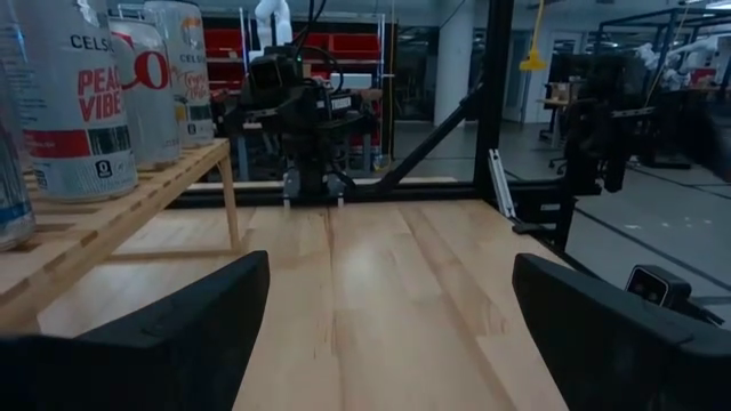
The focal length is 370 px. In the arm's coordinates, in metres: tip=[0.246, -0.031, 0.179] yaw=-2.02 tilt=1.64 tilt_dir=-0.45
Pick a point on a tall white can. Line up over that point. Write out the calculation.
Tall white can: pixel (174, 16)
Spot straight below the gripper: below the image
Gap right in the image ~ -0.217 m
Gap up in the image ~ 0.322 m
Image right, in the arm's axes = (cos(yaw), sin(yaw)) = (cos(-2.02), sin(-2.02)) = (-0.434, -0.901)
Image up, in the arm's axes = (-sin(yaw), cos(yaw)) = (0.901, -0.434)
Move = gap right * image right + gap up * image up = -0.217 * (-0.434, -0.901) + 0.322 * (0.901, -0.434) = (0.384, 0.056) m
New position = tip + move = (0.246, -0.031) + (0.384, 0.056) = (0.630, 0.025) m
Length of the move = sqrt(0.384**2 + 0.056**2) = 0.388 m
Lined up before the move (within 0.02 m)? 0.388 >= 0.02, so no
